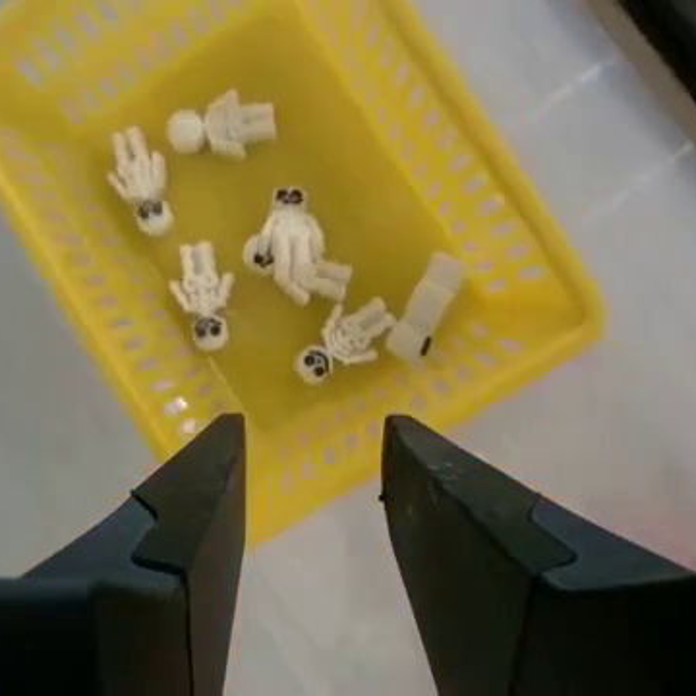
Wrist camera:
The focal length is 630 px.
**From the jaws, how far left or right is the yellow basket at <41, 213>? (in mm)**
Roughly 72 mm left.

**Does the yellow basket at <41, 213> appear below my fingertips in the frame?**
No.

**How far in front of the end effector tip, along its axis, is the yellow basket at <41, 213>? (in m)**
0.076 m or so.

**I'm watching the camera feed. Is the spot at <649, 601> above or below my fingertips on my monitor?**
The spot at <649, 601> appears below the fingertips in the picture.

